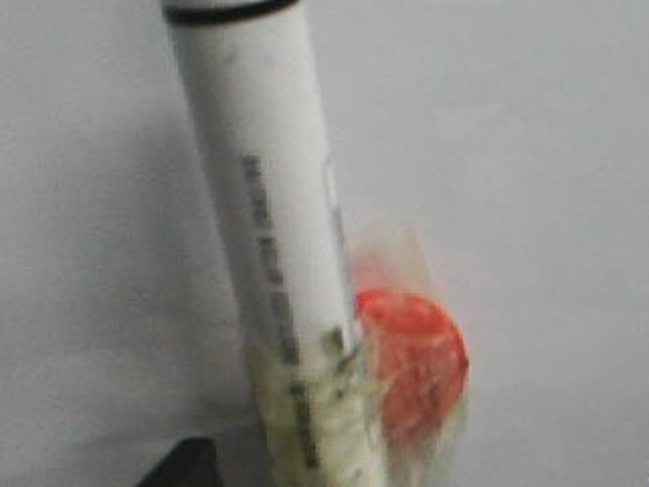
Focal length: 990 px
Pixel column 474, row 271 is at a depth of 0.16 meters.
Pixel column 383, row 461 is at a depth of 0.15 meters.
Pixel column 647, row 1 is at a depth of 0.14 meters.
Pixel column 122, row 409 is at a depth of 0.15 meters.
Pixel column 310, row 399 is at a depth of 0.14 meters.
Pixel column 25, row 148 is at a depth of 0.13 meters.
